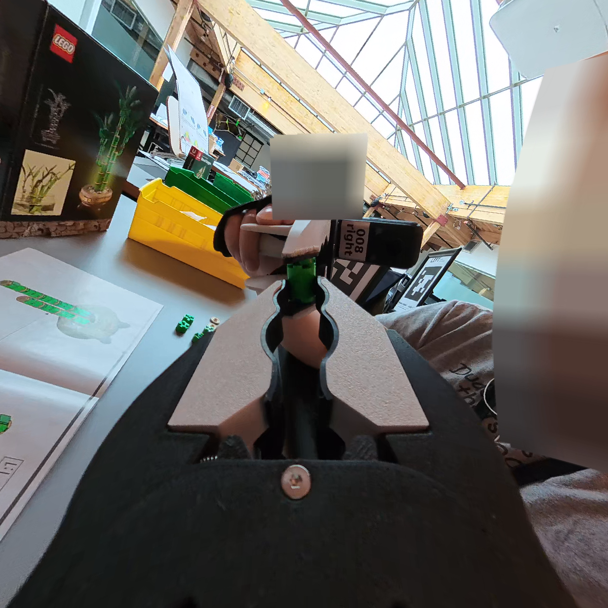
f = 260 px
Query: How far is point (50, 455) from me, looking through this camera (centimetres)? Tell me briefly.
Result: About 18.4 cm.
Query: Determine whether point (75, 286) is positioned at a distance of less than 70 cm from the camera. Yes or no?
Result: yes
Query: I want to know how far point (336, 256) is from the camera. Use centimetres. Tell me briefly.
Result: About 27.9 cm.
